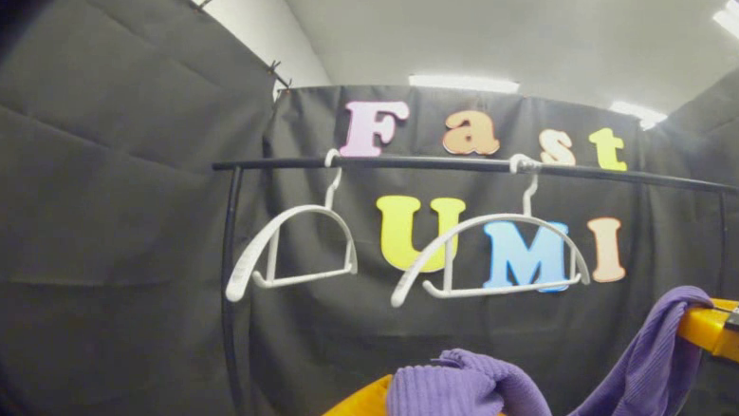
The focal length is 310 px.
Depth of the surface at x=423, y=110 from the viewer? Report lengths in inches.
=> approx. 52.0 inches
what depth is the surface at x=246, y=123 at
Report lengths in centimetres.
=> approx. 124.6 centimetres
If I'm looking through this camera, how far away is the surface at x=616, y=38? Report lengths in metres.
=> approx. 1.471 metres
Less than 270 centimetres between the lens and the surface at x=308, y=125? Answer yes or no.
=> yes
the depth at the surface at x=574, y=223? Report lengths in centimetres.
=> approx. 91.7 centimetres
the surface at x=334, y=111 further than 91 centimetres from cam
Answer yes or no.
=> yes
